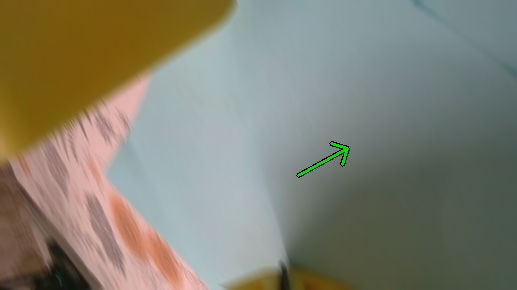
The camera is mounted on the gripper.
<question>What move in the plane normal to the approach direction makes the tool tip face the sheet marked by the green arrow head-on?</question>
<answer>right: 0.012m, up: 0.045m</answer>
